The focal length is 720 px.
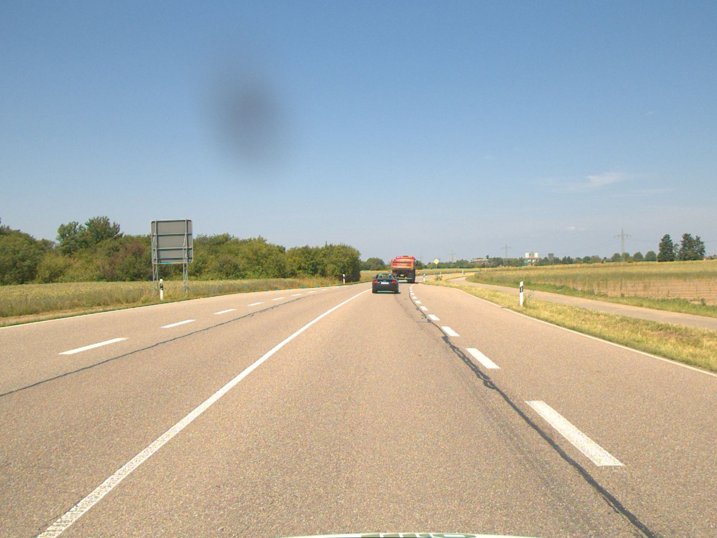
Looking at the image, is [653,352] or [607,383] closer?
[607,383]

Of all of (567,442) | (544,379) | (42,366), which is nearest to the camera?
(567,442)

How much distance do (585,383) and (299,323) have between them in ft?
39.5

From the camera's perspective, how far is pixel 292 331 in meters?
18.3

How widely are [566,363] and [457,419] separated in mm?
5499

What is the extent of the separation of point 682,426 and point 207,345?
9762 millimetres

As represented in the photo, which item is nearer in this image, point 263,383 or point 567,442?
point 567,442

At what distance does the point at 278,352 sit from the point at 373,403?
213 inches

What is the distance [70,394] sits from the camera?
8.89 m

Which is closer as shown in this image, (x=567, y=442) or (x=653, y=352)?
(x=567, y=442)

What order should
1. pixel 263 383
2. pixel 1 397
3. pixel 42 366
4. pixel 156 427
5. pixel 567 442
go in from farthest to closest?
1. pixel 42 366
2. pixel 263 383
3. pixel 1 397
4. pixel 156 427
5. pixel 567 442

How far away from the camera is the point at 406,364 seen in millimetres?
11988

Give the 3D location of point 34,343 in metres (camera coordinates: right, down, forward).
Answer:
(-6.59, 1.45, 14.93)

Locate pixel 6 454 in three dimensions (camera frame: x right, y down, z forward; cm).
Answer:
(-292, 146, 610)

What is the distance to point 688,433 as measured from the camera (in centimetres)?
701

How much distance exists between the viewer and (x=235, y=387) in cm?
953

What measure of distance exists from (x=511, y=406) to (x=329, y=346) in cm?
663

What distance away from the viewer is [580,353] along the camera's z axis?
14140 millimetres

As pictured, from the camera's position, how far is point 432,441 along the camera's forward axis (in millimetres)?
6476

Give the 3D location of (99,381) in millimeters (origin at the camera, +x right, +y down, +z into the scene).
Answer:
(-3550, 1470, 10045)

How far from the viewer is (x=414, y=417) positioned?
7633mm

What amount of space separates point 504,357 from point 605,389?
3.66 metres

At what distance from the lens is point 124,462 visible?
5.87 meters
